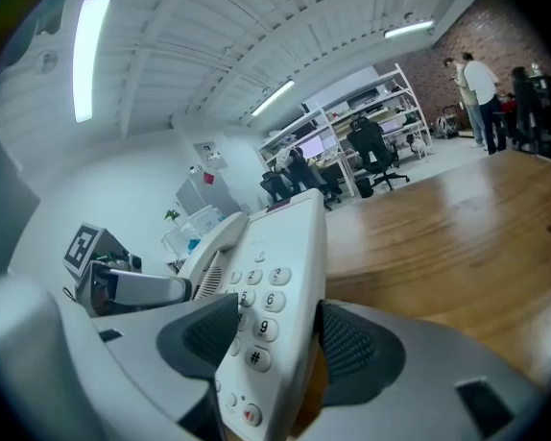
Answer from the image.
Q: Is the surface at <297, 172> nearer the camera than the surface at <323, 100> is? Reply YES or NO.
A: YES
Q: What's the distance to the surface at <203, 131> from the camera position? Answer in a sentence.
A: The z-distance from the camera to the surface at <203, 131> is 2.34 m.
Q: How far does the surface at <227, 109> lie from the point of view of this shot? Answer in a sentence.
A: The distance from the camera to the surface at <227, 109> is 2.83 m.
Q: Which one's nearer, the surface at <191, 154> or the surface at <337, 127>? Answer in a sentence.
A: In the depth comparison of the surface at <191, 154> and the surface at <337, 127>, the closer one is the surface at <191, 154>.
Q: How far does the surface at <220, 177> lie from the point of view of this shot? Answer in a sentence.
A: Along the camera's viewing axis, the surface at <220, 177> is 1.94 m out.
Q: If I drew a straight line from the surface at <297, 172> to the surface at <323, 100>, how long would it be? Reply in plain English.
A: Straight-line distance, the surface at <297, 172> to the surface at <323, 100>: 4.40 m.
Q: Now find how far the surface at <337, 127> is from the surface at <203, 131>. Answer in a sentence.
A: The actual distance between the surface at <203, 131> and the surface at <337, 127> is close to 2.72 m.
